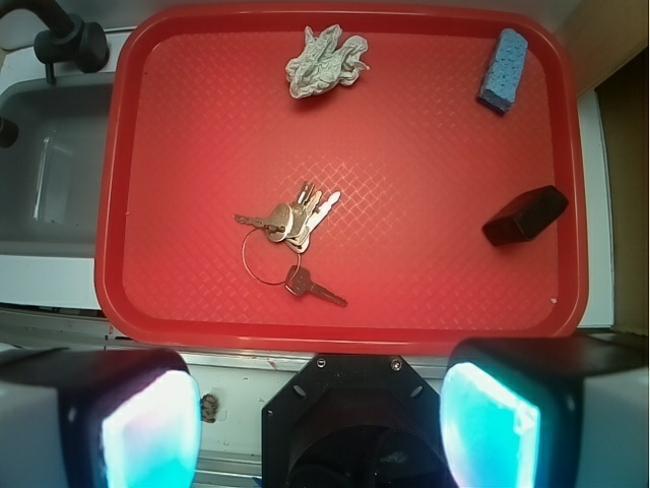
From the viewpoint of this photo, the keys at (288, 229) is 28.4 cm away.
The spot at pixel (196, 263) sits 28.9 cm from the camera.
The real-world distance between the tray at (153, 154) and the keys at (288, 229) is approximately 14.2 cm.
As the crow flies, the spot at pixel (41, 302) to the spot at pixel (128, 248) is 10.4 cm.
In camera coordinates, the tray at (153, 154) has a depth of 29.8 cm.
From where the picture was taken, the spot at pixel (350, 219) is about 28.7 cm away.
